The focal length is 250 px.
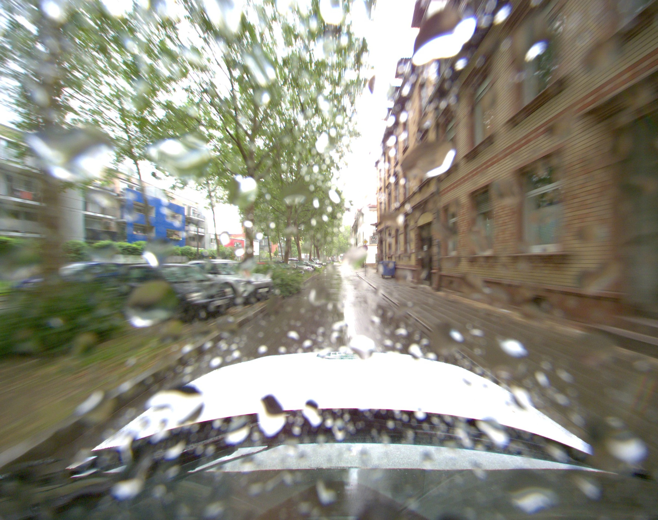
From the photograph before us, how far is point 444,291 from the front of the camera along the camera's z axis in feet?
33.1

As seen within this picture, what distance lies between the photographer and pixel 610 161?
403 cm

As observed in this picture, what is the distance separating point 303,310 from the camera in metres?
7.43

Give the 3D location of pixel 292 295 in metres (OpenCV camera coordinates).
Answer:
(-1.81, 1.63, 10.84)

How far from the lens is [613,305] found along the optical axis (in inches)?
157

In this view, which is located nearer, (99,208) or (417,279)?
(417,279)

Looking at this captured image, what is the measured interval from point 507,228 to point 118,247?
32.7 meters

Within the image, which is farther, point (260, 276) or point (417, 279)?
point (417, 279)

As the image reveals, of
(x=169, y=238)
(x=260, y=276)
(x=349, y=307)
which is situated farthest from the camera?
(x=169, y=238)

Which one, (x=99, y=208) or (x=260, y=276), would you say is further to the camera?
(x=99, y=208)

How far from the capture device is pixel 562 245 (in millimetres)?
4847

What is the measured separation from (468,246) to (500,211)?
73.6 inches

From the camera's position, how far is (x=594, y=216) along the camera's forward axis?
4.28 metres

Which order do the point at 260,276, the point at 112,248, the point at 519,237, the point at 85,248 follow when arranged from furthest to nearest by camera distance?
1. the point at 112,248
2. the point at 85,248
3. the point at 260,276
4. the point at 519,237

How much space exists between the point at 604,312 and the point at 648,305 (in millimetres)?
489

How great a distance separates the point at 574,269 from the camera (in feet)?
15.2

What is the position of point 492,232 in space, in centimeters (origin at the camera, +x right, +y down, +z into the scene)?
(454, -73, 702)

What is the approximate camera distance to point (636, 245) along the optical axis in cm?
398

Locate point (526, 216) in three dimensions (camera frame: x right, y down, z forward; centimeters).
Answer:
(476, -102, 607)

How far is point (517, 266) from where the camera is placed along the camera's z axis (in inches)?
239

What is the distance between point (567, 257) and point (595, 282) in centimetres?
65

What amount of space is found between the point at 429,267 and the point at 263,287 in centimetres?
907

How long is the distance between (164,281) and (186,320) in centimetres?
118
